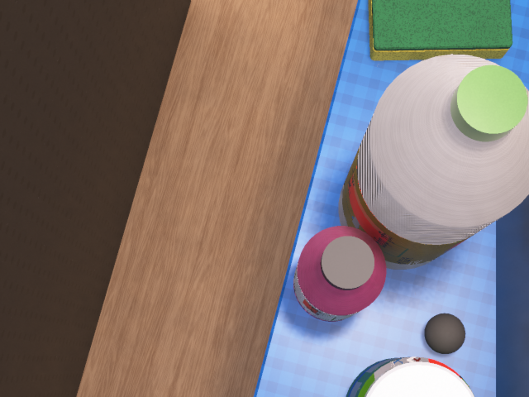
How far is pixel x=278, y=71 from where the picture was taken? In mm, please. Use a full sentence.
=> Pixel x=278, y=71 has a depth from the camera of 1648mm.
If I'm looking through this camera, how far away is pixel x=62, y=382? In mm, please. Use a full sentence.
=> The range from the camera to pixel x=62, y=382 is 1429mm.
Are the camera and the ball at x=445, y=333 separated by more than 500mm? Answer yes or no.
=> yes
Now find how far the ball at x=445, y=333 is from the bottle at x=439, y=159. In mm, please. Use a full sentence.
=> The direct distance between the bottle at x=439, y=159 and the ball at x=445, y=333 works out to 256mm.
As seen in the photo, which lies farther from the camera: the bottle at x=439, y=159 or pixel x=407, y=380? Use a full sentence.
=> Comparing the bottle at x=439, y=159 with pixel x=407, y=380, the object at greater depth is pixel x=407, y=380.
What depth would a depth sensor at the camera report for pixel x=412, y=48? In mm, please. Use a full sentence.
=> Relative to the camera, pixel x=412, y=48 sits at a depth of 730mm.
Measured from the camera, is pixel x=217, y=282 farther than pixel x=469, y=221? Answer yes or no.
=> yes
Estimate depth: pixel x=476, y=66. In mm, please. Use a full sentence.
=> Pixel x=476, y=66 sits 492mm from the camera.
